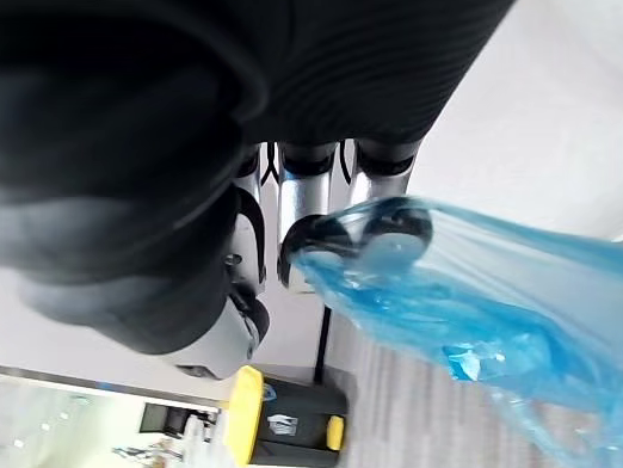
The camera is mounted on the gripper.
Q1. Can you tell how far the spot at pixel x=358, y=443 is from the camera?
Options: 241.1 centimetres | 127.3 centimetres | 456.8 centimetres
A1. 127.3 centimetres

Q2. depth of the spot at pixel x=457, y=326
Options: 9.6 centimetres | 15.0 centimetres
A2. 15.0 centimetres

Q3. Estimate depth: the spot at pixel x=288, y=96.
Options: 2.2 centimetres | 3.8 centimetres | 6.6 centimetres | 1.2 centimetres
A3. 6.6 centimetres

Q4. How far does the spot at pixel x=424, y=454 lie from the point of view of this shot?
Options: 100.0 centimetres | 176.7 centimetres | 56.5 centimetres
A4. 100.0 centimetres

